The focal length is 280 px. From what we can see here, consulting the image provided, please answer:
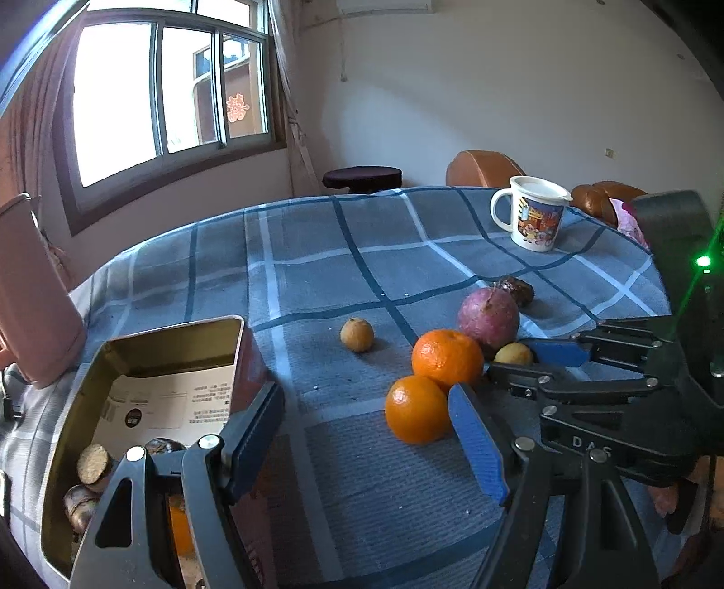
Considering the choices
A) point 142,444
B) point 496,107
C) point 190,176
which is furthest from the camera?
point 496,107

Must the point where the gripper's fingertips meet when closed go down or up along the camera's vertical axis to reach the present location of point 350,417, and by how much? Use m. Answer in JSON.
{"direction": "down", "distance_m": 0.030}

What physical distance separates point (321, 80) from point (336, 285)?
2.58 m

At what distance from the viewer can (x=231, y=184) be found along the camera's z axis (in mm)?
1472

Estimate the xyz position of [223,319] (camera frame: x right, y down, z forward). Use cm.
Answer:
(-9.7, 0.5, 17.3)

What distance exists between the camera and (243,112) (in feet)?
5.18

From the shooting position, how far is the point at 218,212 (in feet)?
4.62

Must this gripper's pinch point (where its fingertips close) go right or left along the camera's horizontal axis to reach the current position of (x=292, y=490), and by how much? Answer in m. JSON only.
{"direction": "left", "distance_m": 0.039}

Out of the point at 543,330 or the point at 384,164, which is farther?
the point at 384,164

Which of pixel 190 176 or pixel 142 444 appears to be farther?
pixel 190 176

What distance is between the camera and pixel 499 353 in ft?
0.56

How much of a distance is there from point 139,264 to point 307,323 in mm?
280

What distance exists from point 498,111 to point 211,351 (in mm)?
2613

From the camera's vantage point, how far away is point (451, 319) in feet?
0.78

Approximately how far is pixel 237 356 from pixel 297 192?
2.44 meters

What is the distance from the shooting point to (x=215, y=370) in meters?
0.19

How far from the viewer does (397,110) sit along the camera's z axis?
1.92 metres

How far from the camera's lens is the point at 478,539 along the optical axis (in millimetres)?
96

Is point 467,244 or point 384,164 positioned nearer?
point 467,244

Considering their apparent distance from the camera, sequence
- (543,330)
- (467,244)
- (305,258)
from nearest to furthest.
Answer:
(543,330) < (305,258) < (467,244)

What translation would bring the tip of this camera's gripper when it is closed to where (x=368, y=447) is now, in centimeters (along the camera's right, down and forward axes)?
(0.3, 4.2, 1.6)

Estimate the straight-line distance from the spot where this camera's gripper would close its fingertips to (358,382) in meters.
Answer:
0.06

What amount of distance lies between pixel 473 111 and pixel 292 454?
258.9 centimetres

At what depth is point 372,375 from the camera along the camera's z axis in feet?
0.63

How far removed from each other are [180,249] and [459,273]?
356 millimetres

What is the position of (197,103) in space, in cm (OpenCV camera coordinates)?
(-99.5, -123.7, 107.2)

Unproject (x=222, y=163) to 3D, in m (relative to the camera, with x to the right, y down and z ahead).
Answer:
(-0.853, -0.896, 1.343)
